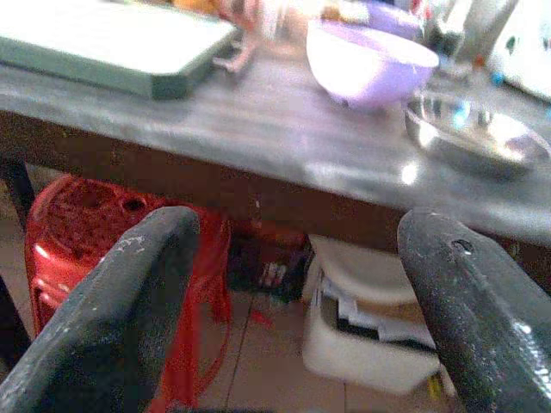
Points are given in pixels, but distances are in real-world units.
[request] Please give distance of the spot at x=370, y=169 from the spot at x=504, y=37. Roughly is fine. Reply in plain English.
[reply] The segment joining the spot at x=370, y=169 and the spot at x=504, y=37 has a length of 65 centimetres.
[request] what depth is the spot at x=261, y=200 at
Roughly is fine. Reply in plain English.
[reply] The spot at x=261, y=200 is at a depth of 28 centimetres.
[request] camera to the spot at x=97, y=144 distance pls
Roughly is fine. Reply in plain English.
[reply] The camera sees the spot at x=97, y=144 at a depth of 27 centimetres.
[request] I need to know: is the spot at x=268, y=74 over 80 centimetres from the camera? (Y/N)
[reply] N
